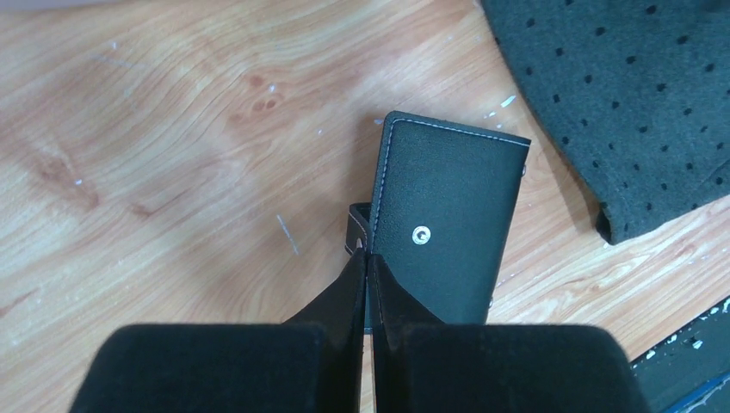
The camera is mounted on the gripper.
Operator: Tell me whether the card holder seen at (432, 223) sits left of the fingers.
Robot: no
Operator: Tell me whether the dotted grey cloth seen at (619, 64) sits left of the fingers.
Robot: no
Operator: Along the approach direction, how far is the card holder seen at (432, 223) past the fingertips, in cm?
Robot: 2.4 centimeters
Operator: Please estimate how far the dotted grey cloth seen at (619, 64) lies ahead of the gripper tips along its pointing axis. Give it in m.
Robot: 0.101 meters
